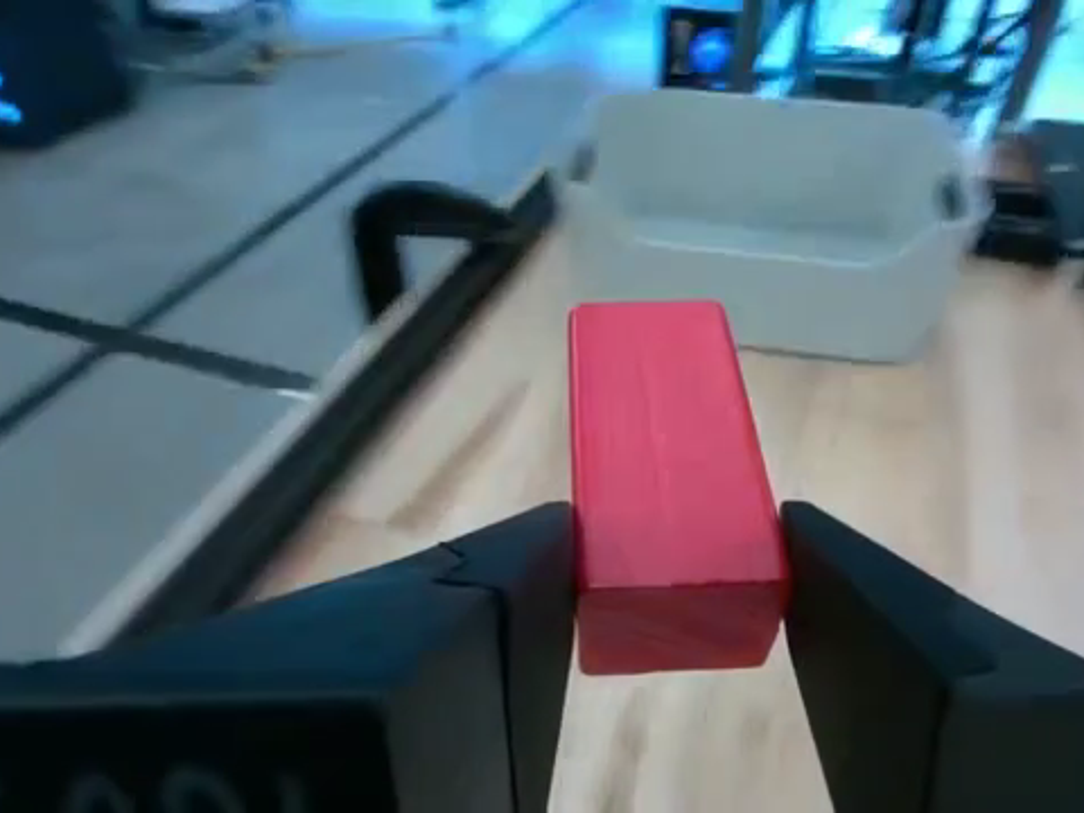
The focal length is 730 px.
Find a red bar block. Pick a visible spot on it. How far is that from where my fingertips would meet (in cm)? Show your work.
Where the fingertips would meet: pixel (673, 542), depth ≈ 11.0 cm
Red bar block: pixel (680, 545), depth ≈ 9.8 cm
Ahead = object depth - fingertip depth = 9.8 - 11.0 = -1.2 cm
Right of the fingertips ≈ 0.0 cm
Down from the fingertips ≈ -0.2 cm
Straight-line distance = sqrt(ahead^2 + right^2 + down^2) = sqrt((-1.2)^2 + 0.0^2 + (-0.2)^2) = 1.2 cm
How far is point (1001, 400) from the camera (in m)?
0.341
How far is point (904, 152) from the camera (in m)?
0.397
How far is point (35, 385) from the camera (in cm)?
163.3
